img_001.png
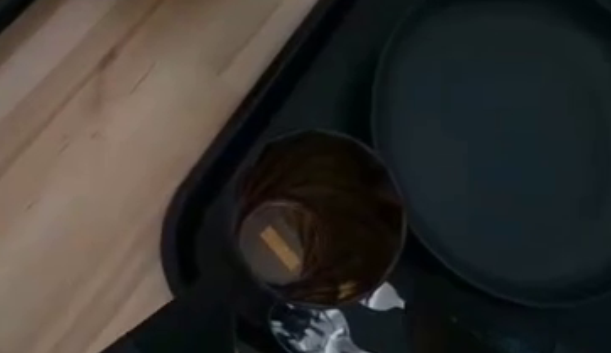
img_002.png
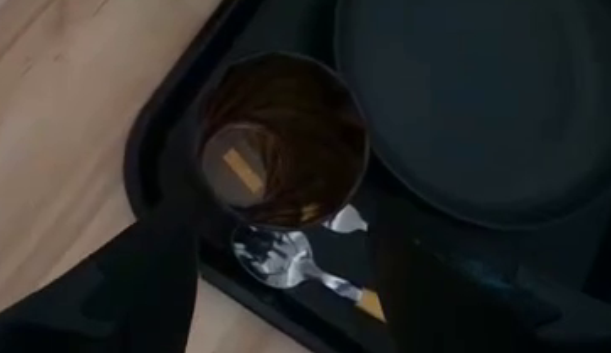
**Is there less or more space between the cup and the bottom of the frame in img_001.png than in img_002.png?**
less

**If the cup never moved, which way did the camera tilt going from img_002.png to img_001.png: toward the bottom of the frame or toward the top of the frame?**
toward the top of the frame

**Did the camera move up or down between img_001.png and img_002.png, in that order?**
down

